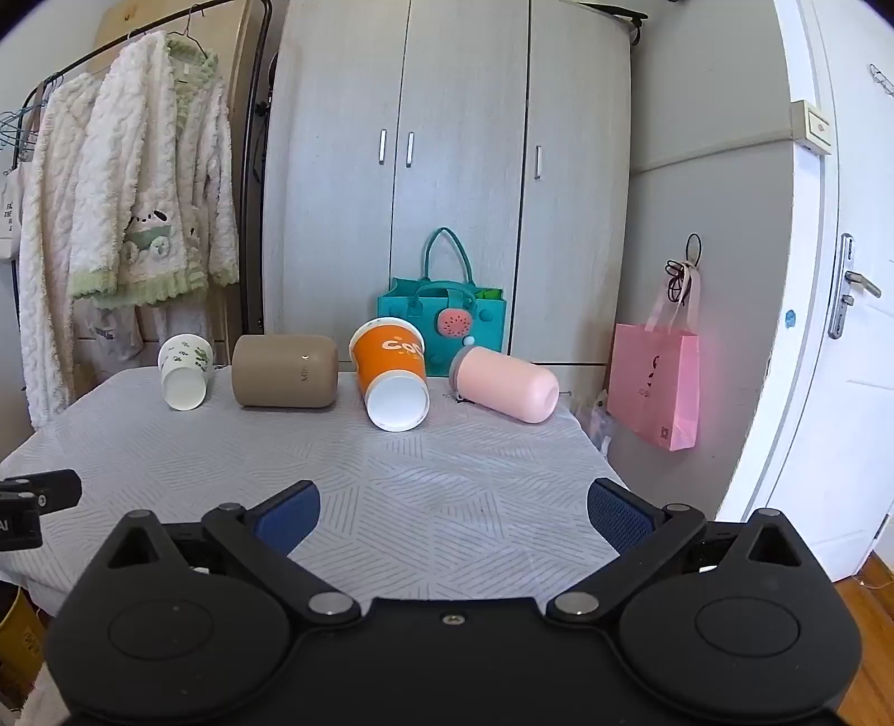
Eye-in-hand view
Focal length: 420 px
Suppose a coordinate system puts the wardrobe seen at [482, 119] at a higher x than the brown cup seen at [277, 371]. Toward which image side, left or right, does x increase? Right.
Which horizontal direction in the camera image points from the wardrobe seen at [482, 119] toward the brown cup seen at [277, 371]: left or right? Left.
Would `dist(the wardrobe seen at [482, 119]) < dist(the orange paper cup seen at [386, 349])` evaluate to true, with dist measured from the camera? No.
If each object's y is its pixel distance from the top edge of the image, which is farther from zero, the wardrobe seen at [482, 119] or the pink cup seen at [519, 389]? The pink cup.
